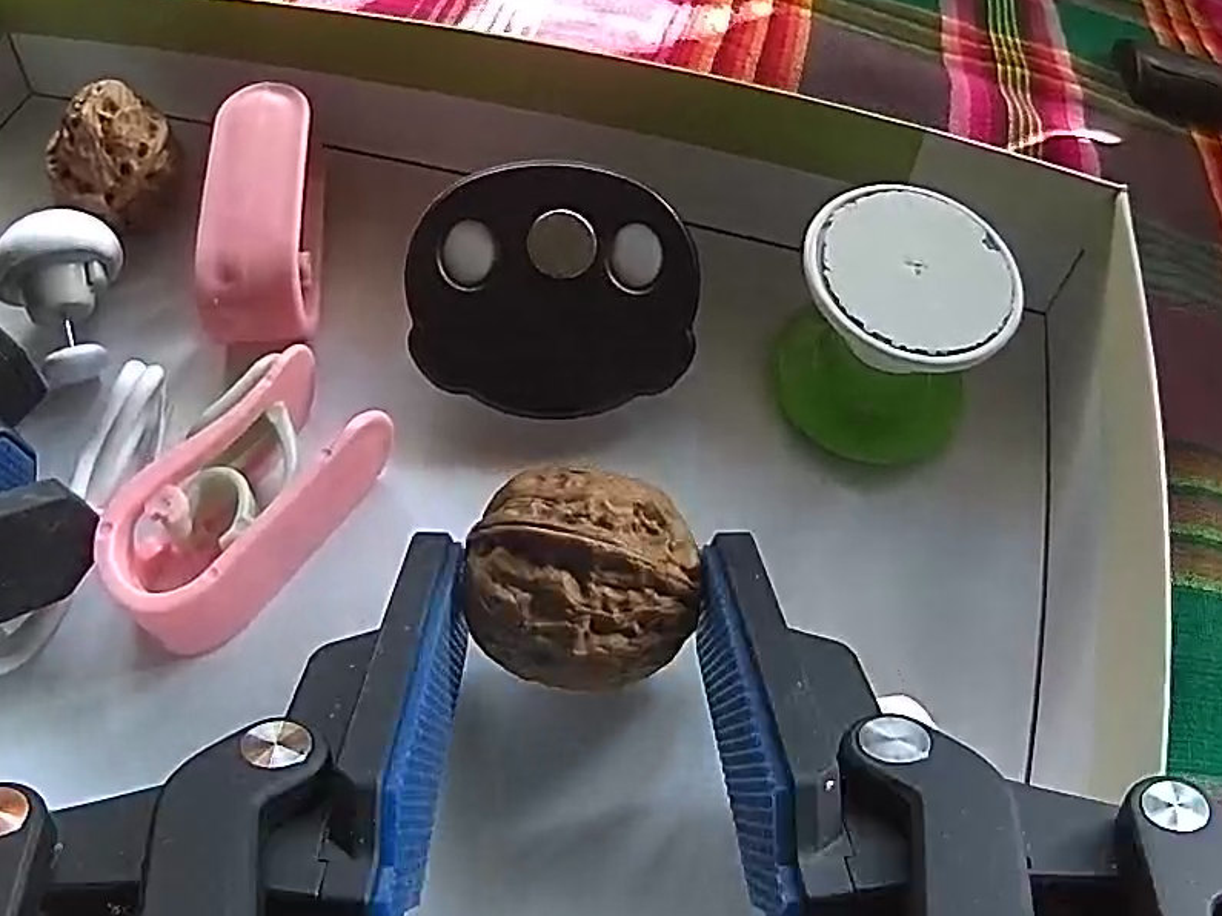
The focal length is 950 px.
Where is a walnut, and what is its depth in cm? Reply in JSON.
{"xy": [583, 595], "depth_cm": 10.8}
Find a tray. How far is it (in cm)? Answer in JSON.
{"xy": [1087, 372], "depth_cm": 14.1}
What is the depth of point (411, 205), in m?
0.180
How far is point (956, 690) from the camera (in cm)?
12.5
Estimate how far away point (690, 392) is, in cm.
15.6
